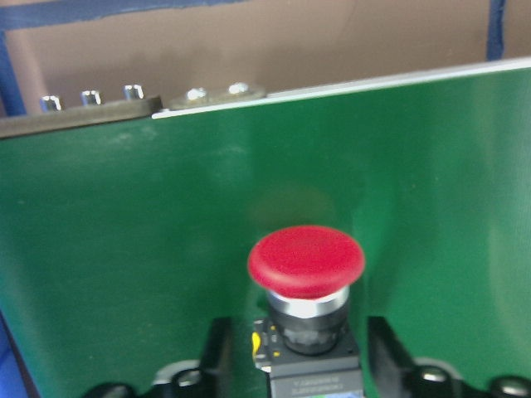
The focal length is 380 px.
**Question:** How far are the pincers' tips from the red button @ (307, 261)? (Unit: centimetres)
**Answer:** 4.8 centimetres.

